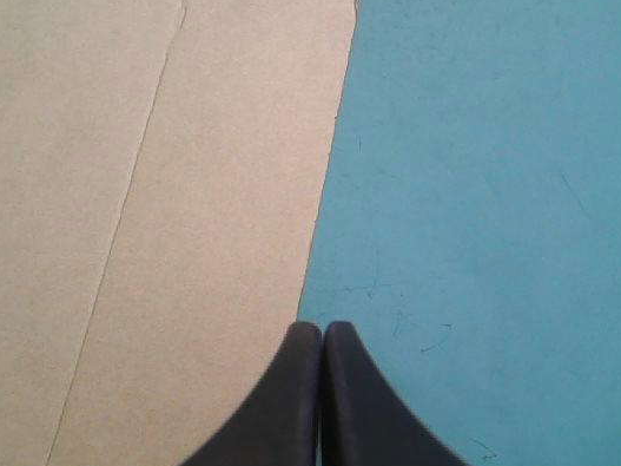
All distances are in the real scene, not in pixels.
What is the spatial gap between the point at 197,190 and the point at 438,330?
0.476 ft

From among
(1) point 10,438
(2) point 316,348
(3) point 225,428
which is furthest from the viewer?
(1) point 10,438

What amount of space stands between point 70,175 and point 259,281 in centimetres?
11.2

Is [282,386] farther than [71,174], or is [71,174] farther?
[71,174]

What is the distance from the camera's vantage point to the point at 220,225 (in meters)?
0.302

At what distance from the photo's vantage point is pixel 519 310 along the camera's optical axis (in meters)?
0.308

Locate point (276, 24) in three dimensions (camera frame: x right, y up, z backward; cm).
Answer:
(-2.0, 11.9, -33.0)

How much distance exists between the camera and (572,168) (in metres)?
0.328

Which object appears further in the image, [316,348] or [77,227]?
[77,227]

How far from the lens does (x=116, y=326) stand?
28.7 centimetres

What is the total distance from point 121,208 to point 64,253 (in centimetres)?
3.5

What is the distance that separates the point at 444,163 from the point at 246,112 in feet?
0.370

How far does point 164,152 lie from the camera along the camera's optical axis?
307mm

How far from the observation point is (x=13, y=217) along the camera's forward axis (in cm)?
29.3

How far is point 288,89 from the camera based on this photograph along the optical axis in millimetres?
322

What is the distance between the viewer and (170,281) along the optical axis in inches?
11.58

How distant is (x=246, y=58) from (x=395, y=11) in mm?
93

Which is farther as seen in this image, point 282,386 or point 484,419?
point 484,419

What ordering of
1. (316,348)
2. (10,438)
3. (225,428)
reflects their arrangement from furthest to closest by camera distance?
(10,438) > (316,348) > (225,428)

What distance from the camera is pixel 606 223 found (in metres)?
0.322

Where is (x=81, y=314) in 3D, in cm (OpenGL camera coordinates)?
(-11.1, -3.9, -28.7)

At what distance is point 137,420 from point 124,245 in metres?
0.084

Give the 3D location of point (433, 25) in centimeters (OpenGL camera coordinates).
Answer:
(7.2, 12.2, -33.9)
